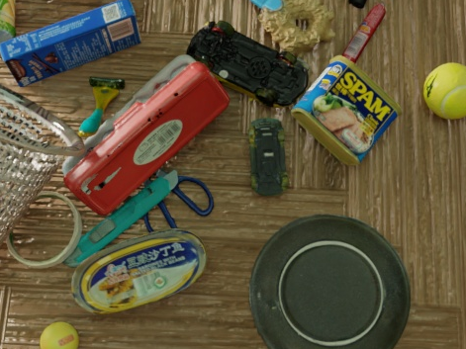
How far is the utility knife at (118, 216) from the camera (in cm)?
101.6
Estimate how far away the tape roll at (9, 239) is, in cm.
101.2
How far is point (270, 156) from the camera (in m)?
1.023
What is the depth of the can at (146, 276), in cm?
97.8
